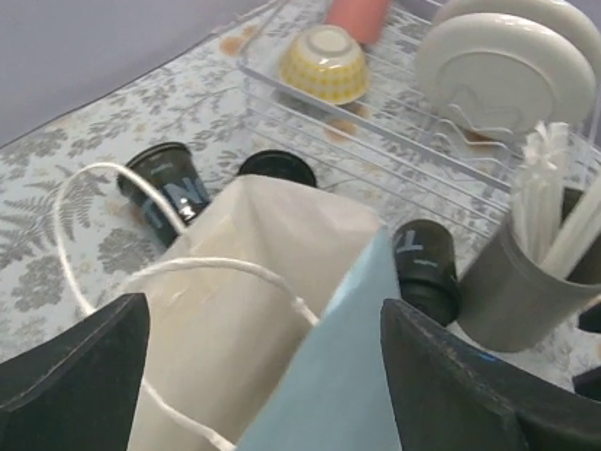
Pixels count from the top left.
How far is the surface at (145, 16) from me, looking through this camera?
~72.0 centimeters
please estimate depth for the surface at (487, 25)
~59.0 centimeters
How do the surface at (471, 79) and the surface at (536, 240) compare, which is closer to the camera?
The surface at (536, 240)
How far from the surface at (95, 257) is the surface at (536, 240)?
~44.3 centimeters
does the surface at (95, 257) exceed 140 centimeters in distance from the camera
No
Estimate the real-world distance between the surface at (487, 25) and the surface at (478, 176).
~15.7 centimeters
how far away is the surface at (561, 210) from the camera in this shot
~53.4 centimeters
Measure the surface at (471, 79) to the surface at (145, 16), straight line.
~40.7 centimeters
